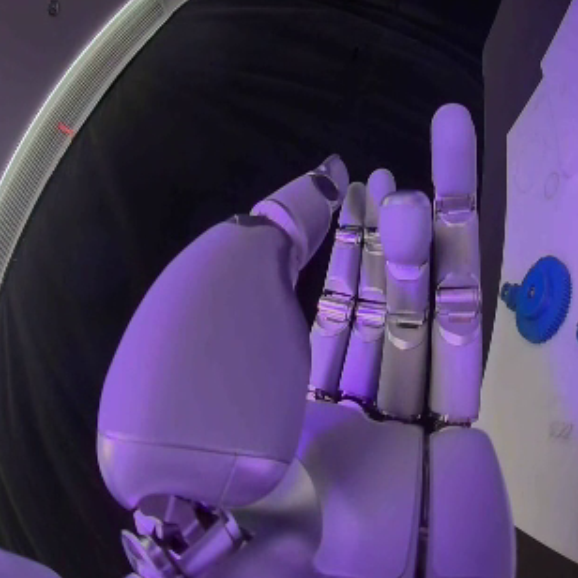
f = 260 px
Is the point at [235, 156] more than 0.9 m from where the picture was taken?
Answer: No.
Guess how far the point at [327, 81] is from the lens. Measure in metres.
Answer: About 0.678 m.
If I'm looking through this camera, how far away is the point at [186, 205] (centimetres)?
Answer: About 68.3 cm.
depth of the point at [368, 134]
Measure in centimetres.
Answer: About 62.2 cm.
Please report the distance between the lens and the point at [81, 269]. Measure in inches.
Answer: About 28.5 in.
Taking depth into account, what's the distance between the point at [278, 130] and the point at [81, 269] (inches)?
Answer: About 30.8 in.
